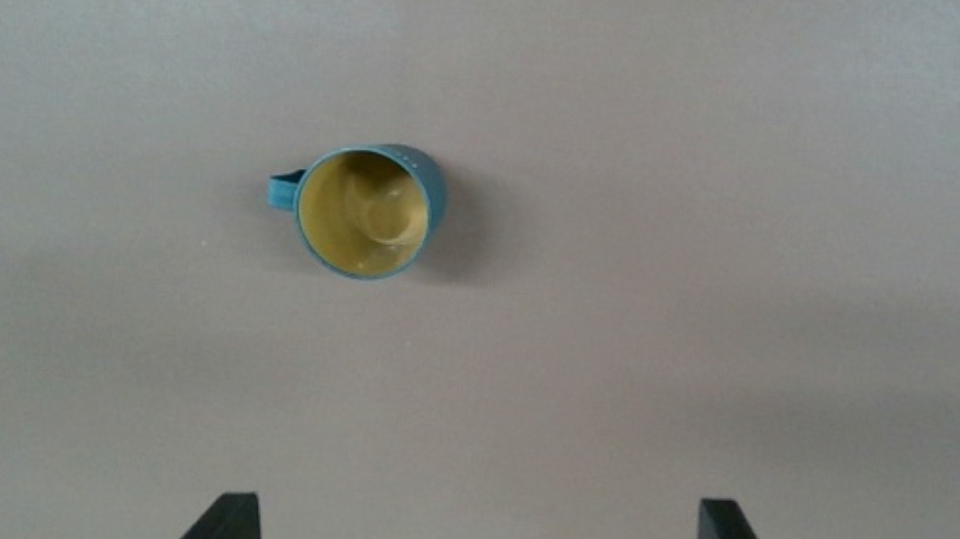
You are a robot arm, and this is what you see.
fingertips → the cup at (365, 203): 40.5 centimeters.
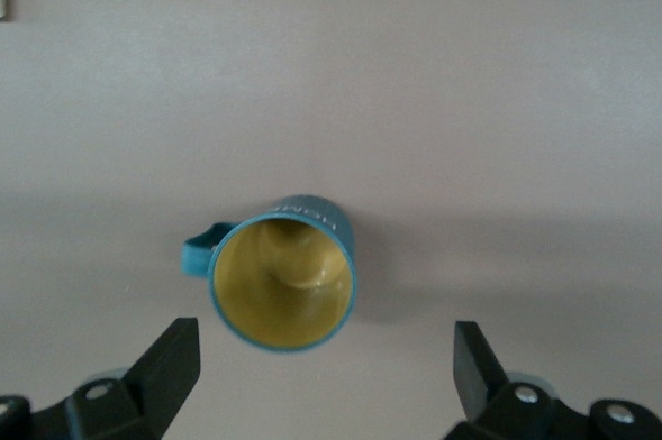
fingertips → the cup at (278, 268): 18.5 centimeters.
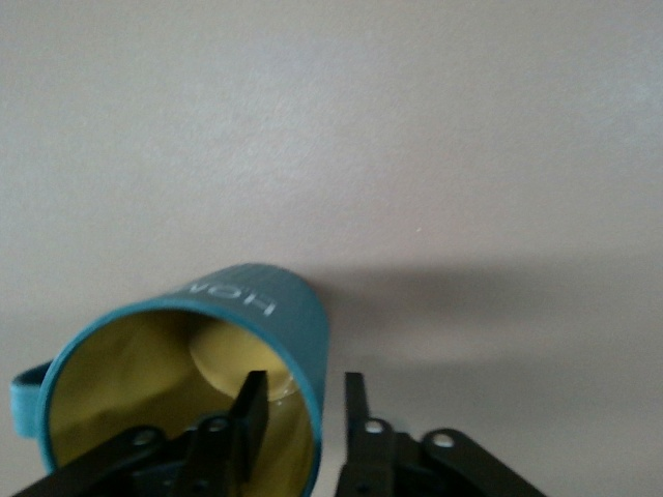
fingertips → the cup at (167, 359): 7.2 centimeters.
